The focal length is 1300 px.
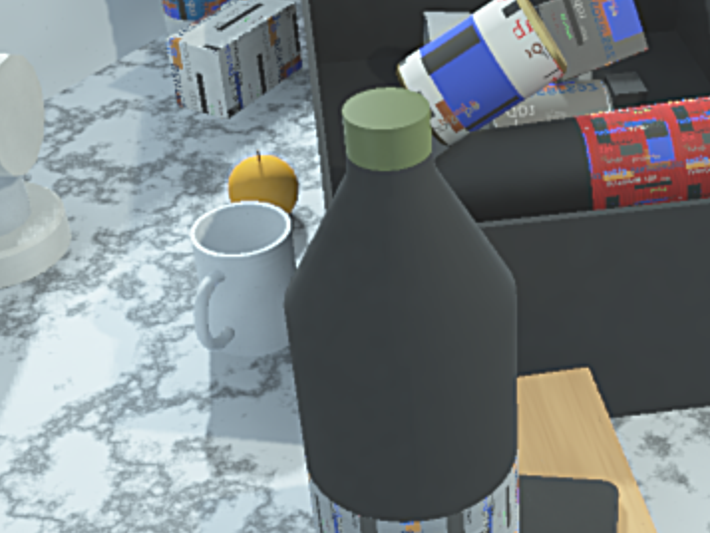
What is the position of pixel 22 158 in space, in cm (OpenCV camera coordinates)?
(-26.2, -8.5, 105.9)

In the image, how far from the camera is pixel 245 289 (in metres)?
0.95

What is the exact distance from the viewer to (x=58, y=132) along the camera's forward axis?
51.30 inches

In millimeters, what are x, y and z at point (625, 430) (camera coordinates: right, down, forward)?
(186, 113, 884)

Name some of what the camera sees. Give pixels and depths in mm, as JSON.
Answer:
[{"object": "bottle", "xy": [627, 158], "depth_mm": 930}, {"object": "box", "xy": [235, 54], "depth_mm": 1281}]

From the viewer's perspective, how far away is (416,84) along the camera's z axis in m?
0.96

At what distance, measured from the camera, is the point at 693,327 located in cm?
85.5

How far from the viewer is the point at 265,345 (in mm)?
982

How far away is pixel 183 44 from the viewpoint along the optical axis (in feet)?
4.19

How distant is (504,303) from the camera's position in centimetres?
47.5

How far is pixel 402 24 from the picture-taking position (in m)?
1.36
